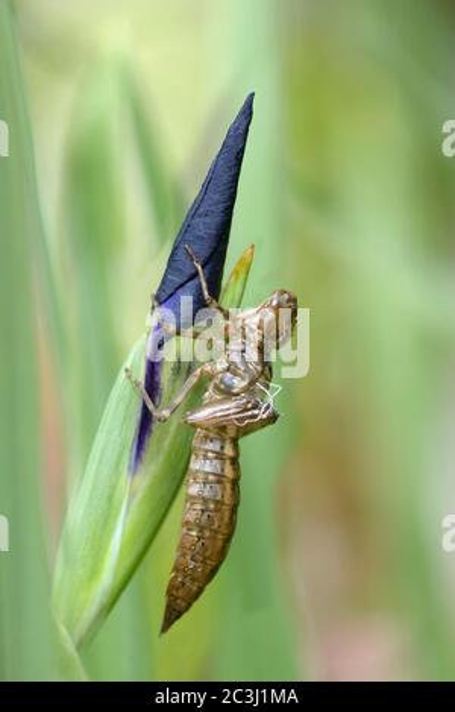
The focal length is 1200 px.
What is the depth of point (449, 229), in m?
0.19
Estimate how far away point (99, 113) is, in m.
0.16
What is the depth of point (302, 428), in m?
0.19
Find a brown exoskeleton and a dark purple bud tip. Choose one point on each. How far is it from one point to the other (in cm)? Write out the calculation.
Brown exoskeleton: pixel (219, 439), depth ≈ 16.2 cm
Dark purple bud tip: pixel (208, 254), depth ≈ 14.2 cm
Offset in the image plane ≈ 2.3 cm
Depth offset = 16.2 - 14.2 = 2.0 cm
Total distance = √(offset in the image plane² + depth offset²) = √(2.3² + 2.0²) = 3.0 cm
